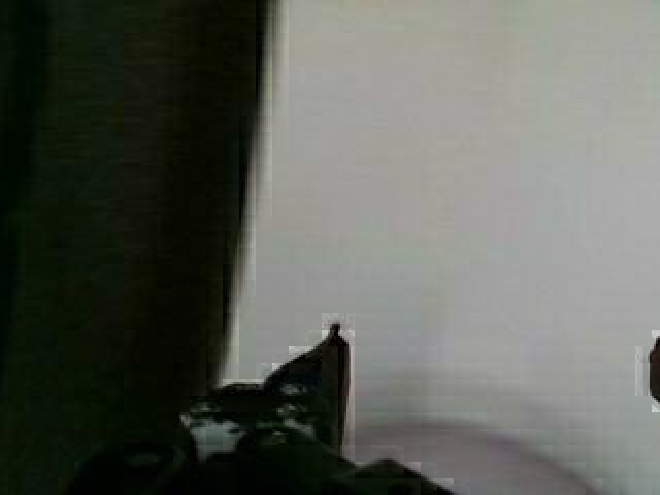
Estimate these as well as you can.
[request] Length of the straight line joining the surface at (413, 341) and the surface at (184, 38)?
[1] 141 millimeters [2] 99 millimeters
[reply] 1
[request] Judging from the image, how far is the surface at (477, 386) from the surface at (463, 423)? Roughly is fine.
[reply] 15 millimeters
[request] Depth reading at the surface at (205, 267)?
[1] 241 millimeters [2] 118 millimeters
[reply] 1
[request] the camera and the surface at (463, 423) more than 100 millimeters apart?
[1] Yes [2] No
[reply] 1
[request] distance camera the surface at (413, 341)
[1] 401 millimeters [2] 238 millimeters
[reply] 2
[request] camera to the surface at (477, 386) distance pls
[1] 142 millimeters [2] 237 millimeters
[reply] 2
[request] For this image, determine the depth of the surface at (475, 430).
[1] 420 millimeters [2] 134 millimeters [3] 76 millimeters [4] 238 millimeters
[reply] 4
